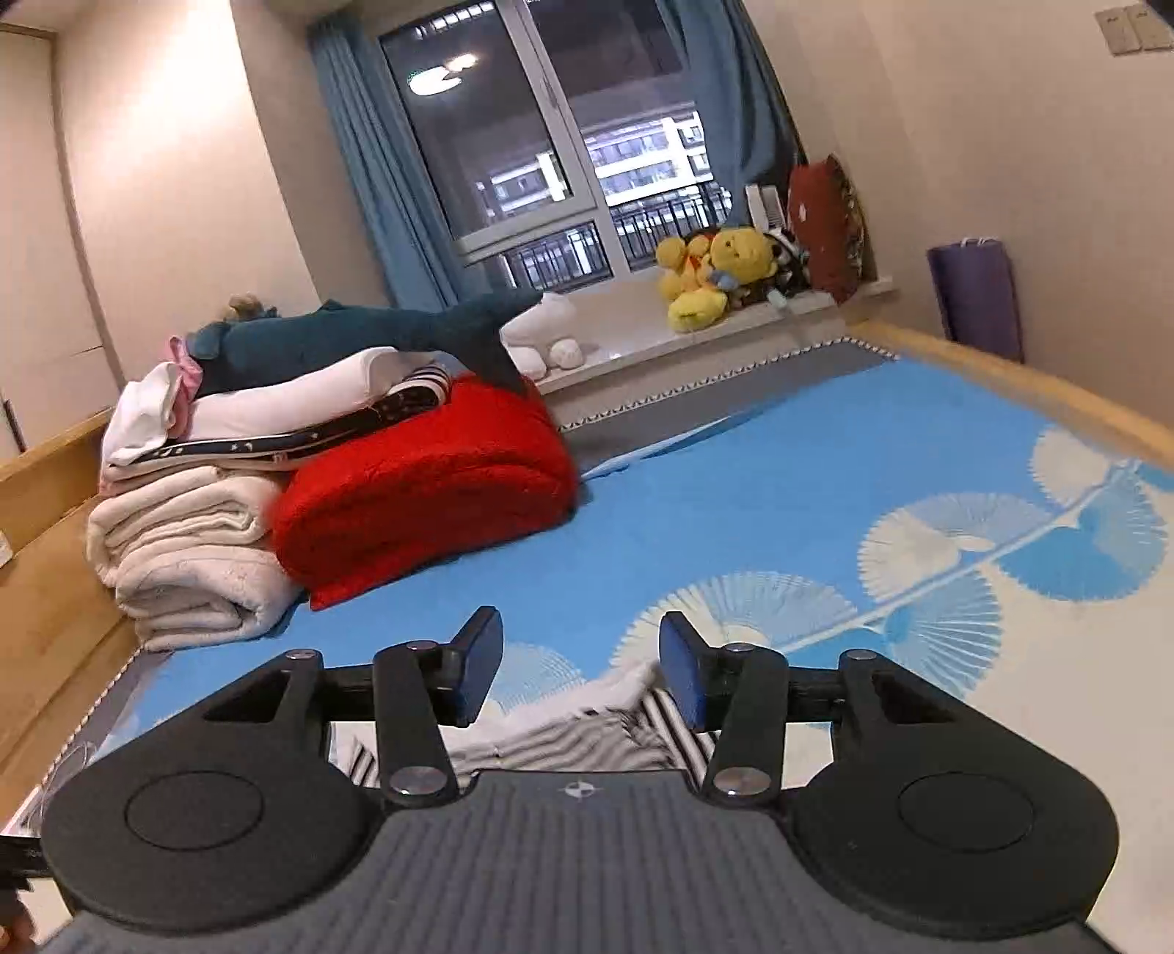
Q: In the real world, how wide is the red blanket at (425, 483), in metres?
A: Probably around 0.261 m.
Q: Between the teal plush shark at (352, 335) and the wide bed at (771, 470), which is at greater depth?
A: Probably the teal plush shark.
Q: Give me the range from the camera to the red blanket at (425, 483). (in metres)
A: Roughly 0.883 m.
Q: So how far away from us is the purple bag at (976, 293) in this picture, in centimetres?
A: Roughly 97.0 cm from the viewpoint.
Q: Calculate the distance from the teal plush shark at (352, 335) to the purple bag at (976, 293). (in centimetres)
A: About 138.4 cm, straight-line.
